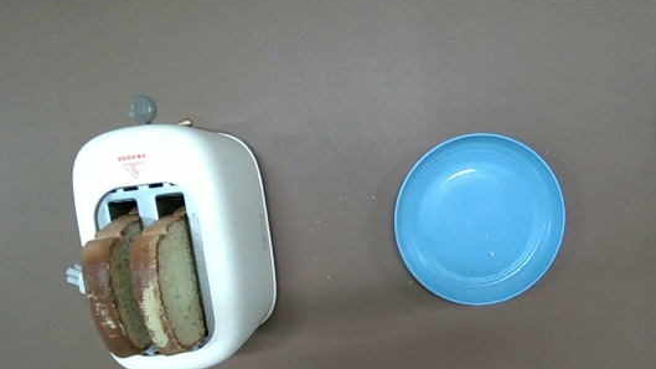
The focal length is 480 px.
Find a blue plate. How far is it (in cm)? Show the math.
Position in the image: (480, 204)
Edge pixels: (418, 280), (540, 158)
Span in the image = sqrt((540 - 418)^2 + (280 - 158)^2) = 173 px
True span ≈ 19.8 cm
Distance = focal length * true span / span in the image = 480 * 19.8 / 173 = 54.9 cm
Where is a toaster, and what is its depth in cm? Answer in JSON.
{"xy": [155, 169], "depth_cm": 40.5}
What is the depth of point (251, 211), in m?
0.492
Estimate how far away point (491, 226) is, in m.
0.570
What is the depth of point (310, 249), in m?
0.578
